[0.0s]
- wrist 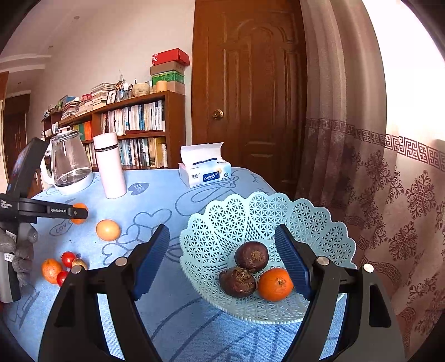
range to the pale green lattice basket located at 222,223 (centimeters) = 25.5
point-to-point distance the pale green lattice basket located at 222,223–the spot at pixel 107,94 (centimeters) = 145.3
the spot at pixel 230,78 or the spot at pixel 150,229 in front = spot at pixel 150,229
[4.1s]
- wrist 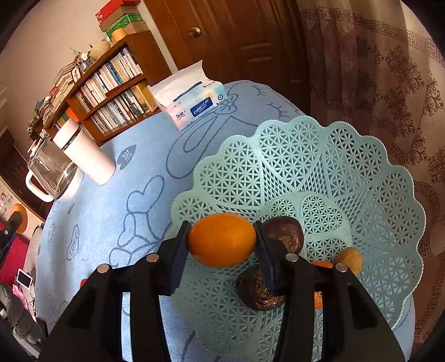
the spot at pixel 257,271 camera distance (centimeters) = 11.5
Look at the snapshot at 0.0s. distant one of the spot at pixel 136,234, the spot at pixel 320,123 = spot at pixel 320,123
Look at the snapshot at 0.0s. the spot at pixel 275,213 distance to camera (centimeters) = 27.0
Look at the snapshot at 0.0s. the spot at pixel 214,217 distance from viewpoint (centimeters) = 25.1
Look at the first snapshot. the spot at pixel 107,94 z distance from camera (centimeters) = 104.2
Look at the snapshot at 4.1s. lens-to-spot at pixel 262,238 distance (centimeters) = 9.7
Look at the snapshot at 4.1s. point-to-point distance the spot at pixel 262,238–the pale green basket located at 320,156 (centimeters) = 11.5
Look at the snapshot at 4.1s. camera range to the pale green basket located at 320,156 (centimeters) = 15.5
